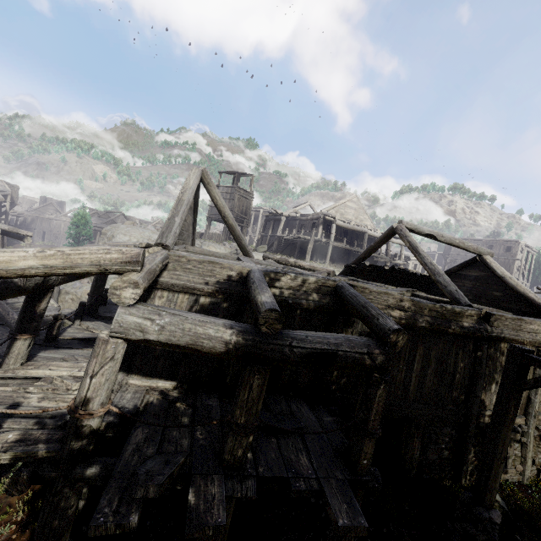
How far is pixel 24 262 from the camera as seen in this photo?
3.77 metres

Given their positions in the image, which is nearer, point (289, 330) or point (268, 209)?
point (289, 330)

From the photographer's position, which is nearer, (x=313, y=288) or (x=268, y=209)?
(x=313, y=288)

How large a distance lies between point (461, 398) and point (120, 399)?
902 cm

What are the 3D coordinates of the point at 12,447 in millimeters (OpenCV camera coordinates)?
(-3567, 2446, 3736)

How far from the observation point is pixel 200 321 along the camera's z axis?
4180mm

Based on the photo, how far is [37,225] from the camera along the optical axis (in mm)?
54375

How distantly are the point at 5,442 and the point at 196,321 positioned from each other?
310 centimetres

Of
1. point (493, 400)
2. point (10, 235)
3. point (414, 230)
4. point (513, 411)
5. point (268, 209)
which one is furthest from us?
point (268, 209)

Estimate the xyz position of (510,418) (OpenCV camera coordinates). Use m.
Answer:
(5.11, 3.16, 5.77)

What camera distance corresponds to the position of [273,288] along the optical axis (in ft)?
21.6

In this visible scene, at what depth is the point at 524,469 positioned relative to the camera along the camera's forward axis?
27.7 ft

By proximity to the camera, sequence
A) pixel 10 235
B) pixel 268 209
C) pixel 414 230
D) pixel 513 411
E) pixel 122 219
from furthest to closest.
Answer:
pixel 122 219
pixel 268 209
pixel 10 235
pixel 414 230
pixel 513 411

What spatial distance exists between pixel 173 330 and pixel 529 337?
1037 centimetres

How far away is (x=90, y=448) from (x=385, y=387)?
4753 mm

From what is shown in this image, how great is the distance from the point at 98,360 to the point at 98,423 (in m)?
0.94

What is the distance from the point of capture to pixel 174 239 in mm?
6840

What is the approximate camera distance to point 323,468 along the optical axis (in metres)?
4.71

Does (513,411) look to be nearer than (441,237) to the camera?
Yes

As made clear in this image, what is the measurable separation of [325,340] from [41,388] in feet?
19.0

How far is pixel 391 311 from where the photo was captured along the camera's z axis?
23.8 ft

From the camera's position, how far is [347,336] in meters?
4.81

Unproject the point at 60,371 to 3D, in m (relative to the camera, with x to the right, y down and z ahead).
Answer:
(-4.56, 2.19, 5.87)
